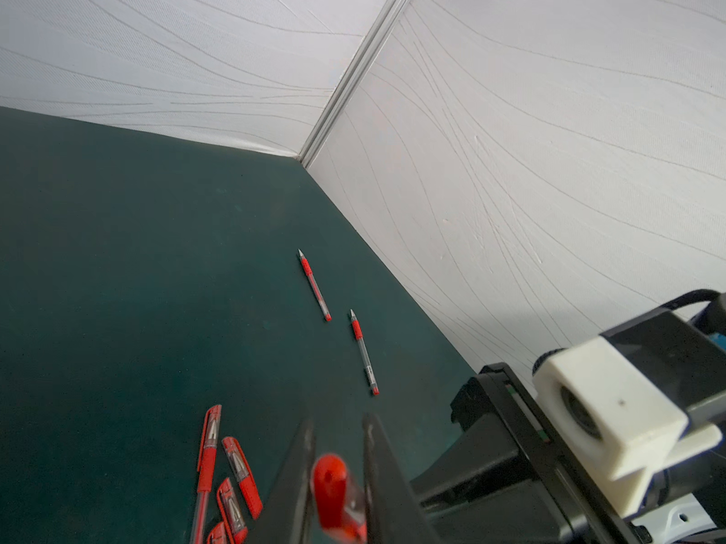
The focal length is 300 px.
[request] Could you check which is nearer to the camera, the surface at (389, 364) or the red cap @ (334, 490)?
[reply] the red cap @ (334, 490)
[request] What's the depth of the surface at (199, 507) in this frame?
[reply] ~23 centimeters
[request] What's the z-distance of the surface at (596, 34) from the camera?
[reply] ~51 centimeters
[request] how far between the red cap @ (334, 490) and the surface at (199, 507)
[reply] ~23 centimeters
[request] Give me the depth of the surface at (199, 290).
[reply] ~35 centimeters
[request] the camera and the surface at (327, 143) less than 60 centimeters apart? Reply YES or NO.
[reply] NO
